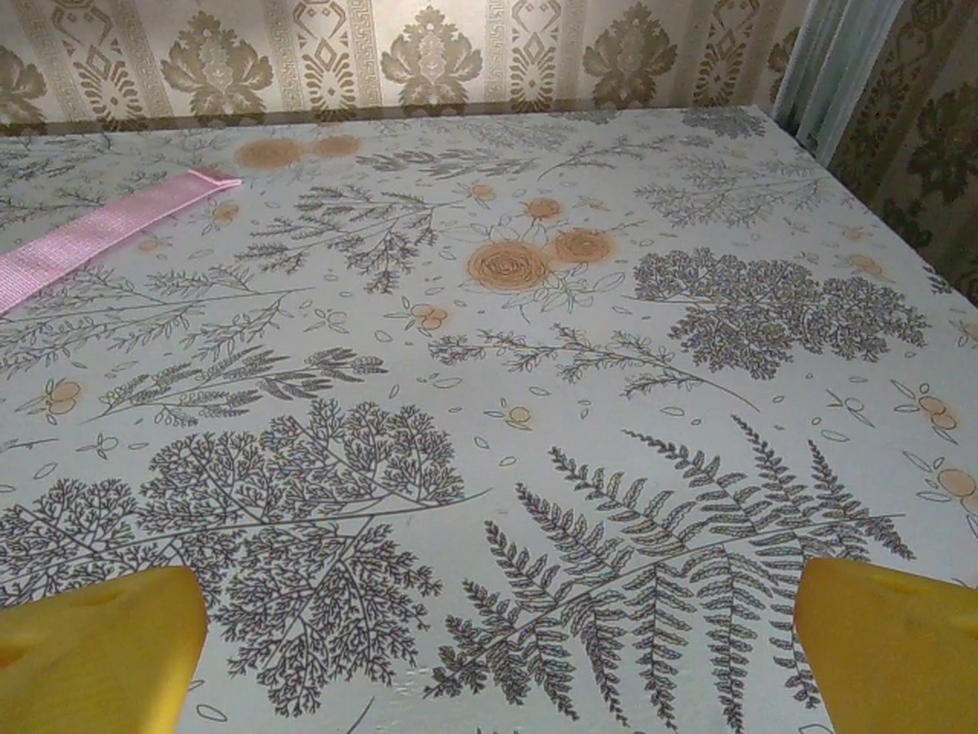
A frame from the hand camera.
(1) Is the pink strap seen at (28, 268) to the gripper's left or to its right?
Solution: Left
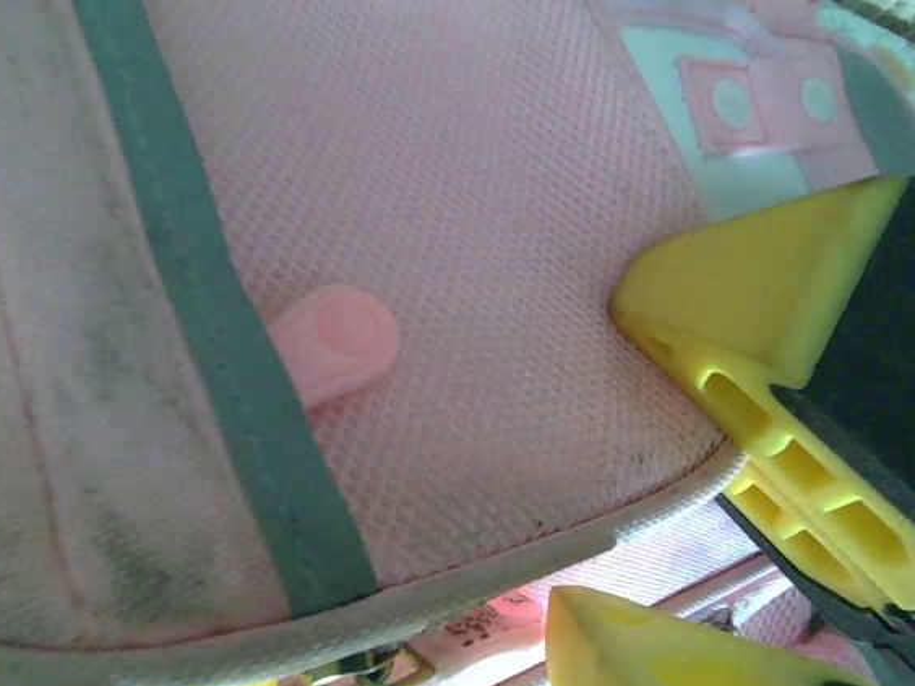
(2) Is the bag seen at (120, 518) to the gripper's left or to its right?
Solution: Left
